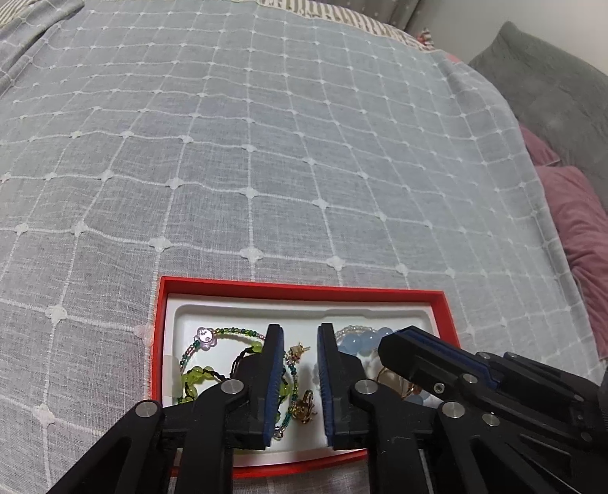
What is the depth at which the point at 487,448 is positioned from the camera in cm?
4.8

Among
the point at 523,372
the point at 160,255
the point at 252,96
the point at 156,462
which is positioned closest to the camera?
the point at 156,462

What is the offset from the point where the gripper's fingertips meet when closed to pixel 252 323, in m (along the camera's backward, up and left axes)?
(-0.013, -0.002, 0.027)

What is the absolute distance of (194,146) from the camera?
0.883ft

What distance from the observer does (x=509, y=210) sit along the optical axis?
45.4cm

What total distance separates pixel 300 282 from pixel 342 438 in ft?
0.506

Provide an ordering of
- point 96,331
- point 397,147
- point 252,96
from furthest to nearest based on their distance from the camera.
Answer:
1. point 397,147
2. point 252,96
3. point 96,331

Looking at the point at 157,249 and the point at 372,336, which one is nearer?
the point at 372,336

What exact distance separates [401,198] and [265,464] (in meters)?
0.327

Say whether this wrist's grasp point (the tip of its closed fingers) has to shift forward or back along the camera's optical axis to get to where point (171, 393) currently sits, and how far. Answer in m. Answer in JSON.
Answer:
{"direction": "back", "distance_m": 0.024}

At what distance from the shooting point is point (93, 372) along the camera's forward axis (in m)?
0.124

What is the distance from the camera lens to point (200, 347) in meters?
0.128

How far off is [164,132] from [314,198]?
190 mm

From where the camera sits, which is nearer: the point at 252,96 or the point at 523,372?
the point at 523,372

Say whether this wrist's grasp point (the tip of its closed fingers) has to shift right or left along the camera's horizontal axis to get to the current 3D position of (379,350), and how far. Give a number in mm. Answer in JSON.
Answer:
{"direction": "right", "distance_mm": 38}

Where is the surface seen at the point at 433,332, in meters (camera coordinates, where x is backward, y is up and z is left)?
(-0.176, -0.054, -0.090)

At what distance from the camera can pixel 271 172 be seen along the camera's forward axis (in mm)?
281

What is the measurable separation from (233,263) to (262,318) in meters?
0.070

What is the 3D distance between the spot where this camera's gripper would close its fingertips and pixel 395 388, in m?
0.071

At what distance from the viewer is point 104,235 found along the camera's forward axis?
17.7cm

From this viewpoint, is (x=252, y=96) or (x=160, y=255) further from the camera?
(x=252, y=96)

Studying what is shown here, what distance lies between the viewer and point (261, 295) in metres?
0.144

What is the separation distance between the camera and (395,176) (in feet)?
1.229

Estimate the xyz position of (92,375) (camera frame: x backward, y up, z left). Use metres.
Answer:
(-0.122, -0.074, 0.129)

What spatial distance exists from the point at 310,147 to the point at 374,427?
332 millimetres

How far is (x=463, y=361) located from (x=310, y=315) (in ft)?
0.284

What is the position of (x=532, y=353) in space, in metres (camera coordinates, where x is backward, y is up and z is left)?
(-0.252, -0.127, -0.293)
